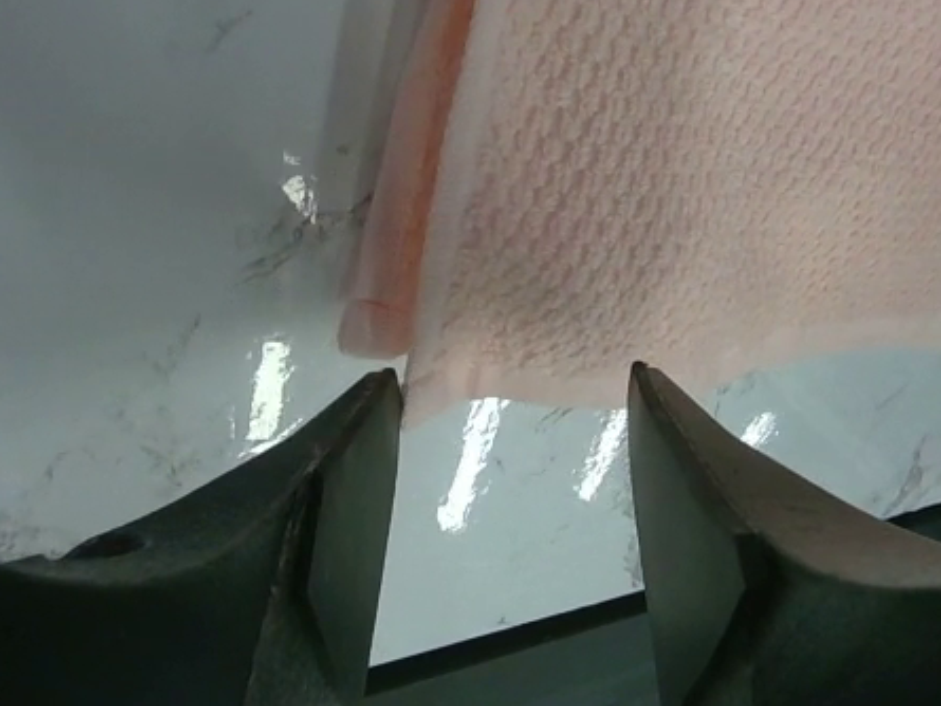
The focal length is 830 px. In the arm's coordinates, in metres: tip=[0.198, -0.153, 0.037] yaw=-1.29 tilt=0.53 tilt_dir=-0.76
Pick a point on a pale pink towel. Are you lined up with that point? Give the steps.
Pale pink towel: pixel (743, 20)
Going straight down, the gripper lands at: (463, 329)
Gap right in the image ≈ 0.062 m
Gap up in the image ≈ 0.052 m
Image right, in the arm's axes = (cos(yaw), sin(yaw)) = (cos(-1.29), sin(-1.29)) = (0.277, -0.961)
Image up, in the arm's axes = (-sin(yaw), cos(yaw)) = (0.961, 0.277)
Move = gap right × image right + gap up × image up = 0.062 × (0.277, -0.961) + 0.052 × (0.961, 0.277) = (0.067, -0.045) m
New position = tip + move = (0.198, -0.153) + (0.067, -0.045) = (0.265, -0.198) m
Distance to move = √(0.067² + (-0.045)²) = 0.081 m
Lined up (within 0.02 m)? 0.081 ≥ 0.02, so no
